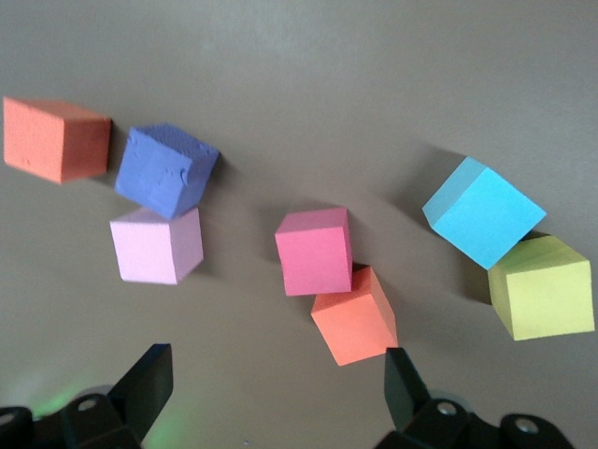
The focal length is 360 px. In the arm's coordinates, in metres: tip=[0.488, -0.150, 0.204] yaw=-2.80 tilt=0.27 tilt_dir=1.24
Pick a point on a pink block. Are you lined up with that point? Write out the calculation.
Pink block: pixel (312, 238)
Going straight down, the gripper lands at: (319, 249)
Gap right in the image: about -0.005 m
Gap up in the image: about 0.009 m
Image right, in the arm's axes = (cos(yaw), sin(yaw)) = (cos(-2.80), sin(-2.80)) = (-0.942, -0.335)
Image up, in the arm's axes = (-sin(yaw), cos(yaw)) = (0.335, -0.942)
Move = gap right * image right + gap up * image up = -0.005 * (-0.942, -0.335) + 0.009 * (0.335, -0.942) = (0.008, -0.007) m
New position = tip + move = (0.488, -0.150) + (0.008, -0.007) = (0.496, -0.157) m
Length of the move = sqrt(0.008^2 + (-0.007)^2) = 0.011 m
Lined up (within 0.02 m)? 0.011 < 0.02, so yes
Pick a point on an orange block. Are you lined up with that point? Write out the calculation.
Orange block: pixel (356, 323)
Going straight down, the gripper lands at: (319, 249)
Gap right in the image: about 0.033 m
Gap up in the image: about -0.071 m
Image right, in the arm's axes = (cos(yaw), sin(yaw)) = (cos(-2.80), sin(-2.80)) = (-0.942, -0.335)
Image up, in the arm's axes = (-sin(yaw), cos(yaw)) = (0.335, -0.942)
Move = gap right * image right + gap up * image up = 0.033 * (-0.942, -0.335) + (-0.071) * (0.335, -0.942) = (-0.055, 0.056) m
New position = tip + move = (0.488, -0.150) + (-0.055, 0.056) = (0.433, -0.094) m
Length of the move = sqrt((-0.055)^2 + 0.056^2) = 0.078 m
Lined up (within 0.02 m)? 0.078 >= 0.02, so no
